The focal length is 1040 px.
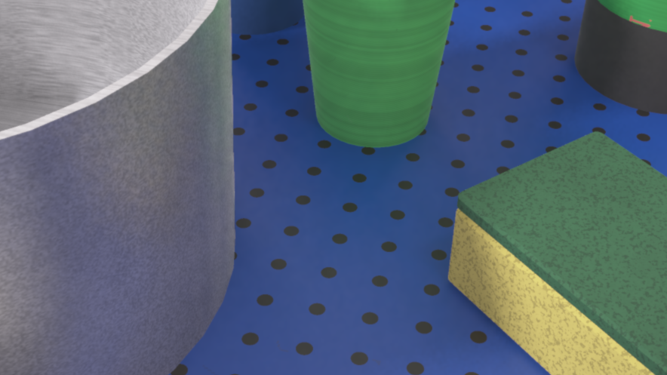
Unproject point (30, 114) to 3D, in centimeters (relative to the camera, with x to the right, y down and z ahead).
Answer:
(-12.8, -3.1, 43.7)

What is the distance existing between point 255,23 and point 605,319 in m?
0.252

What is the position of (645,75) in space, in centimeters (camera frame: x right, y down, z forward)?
(13.4, -4.8, 44.4)

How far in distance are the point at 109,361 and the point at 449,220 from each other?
5.79 inches

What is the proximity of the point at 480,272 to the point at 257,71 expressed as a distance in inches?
6.74

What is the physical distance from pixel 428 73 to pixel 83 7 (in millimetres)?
140

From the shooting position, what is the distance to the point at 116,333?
30.1cm

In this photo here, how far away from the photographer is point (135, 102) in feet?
0.862

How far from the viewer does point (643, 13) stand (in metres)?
0.429

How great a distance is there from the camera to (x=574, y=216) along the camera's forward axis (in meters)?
0.336

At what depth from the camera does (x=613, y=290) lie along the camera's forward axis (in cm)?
31.0

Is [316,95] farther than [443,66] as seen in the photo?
No

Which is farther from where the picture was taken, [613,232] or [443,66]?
[443,66]

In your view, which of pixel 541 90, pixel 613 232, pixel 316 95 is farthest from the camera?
pixel 541 90

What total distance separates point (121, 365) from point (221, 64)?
0.311 ft

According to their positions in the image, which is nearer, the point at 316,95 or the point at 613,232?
the point at 613,232

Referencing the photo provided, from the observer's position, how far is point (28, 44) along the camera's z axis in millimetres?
429

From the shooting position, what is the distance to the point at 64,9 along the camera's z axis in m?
0.416

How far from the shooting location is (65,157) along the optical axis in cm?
25.3

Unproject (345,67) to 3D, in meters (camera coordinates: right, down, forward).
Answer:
(0.005, -0.047, 0.404)

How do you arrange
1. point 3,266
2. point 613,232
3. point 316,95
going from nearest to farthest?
point 3,266
point 613,232
point 316,95

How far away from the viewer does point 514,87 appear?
46.7 centimetres

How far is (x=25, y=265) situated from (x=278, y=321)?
11.0 centimetres
